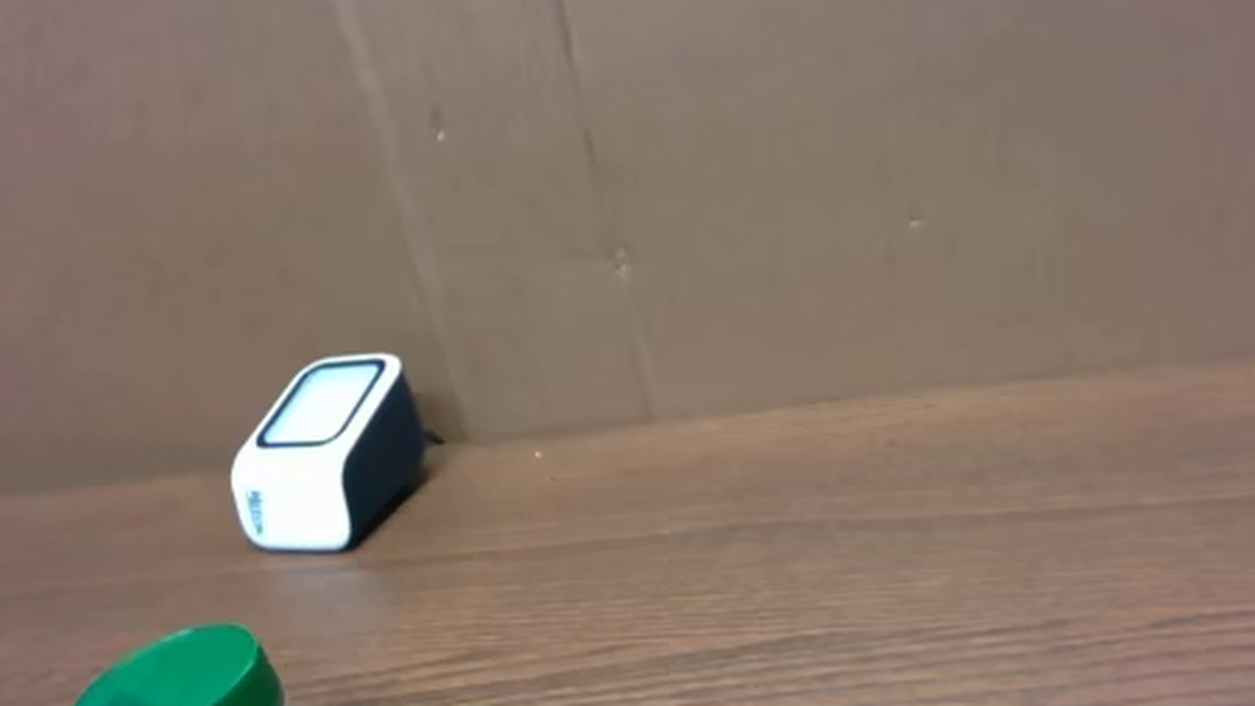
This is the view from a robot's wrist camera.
hey, quick one: if someone slid the white barcode scanner over to the jar, would it be getting closer to the camera or farther from it?
Closer.

In image coordinates, must the jar move up or down to reach the white barcode scanner?
Up.

Does the white barcode scanner measure under 20 centimetres across?
Yes.

